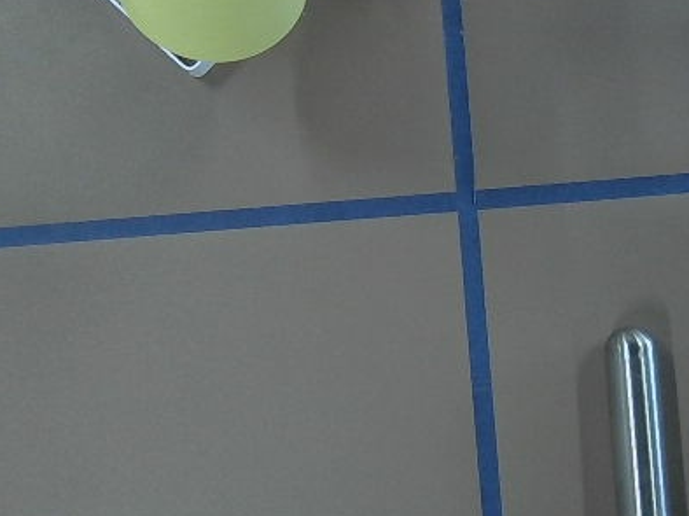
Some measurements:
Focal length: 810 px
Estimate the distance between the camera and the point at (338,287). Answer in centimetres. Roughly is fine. About 40 centimeters from the camera.
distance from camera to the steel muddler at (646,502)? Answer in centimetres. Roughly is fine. I'd say 37 centimeters.
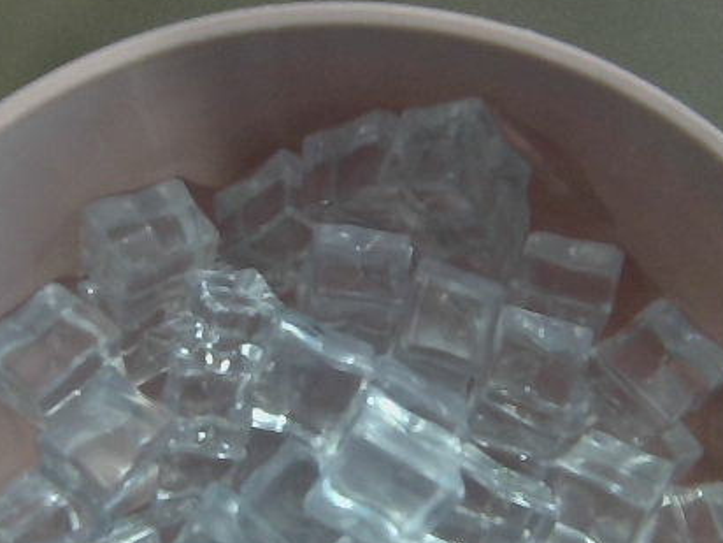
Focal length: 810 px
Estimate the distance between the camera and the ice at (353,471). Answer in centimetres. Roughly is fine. About 16 centimeters from the camera.
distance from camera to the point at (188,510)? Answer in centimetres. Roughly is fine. I'd say 18 centimeters.
